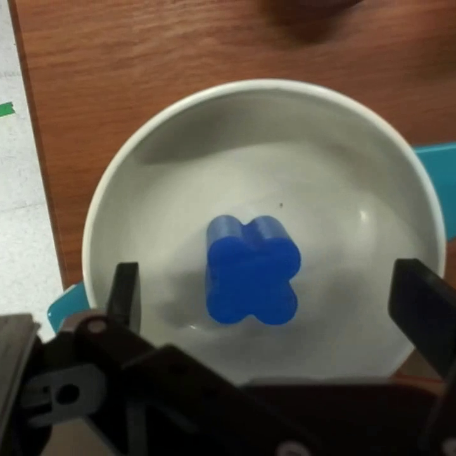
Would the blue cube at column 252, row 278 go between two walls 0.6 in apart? No
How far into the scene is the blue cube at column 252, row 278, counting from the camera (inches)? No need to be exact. 7 in
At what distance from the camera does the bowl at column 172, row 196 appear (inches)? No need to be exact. 8 in
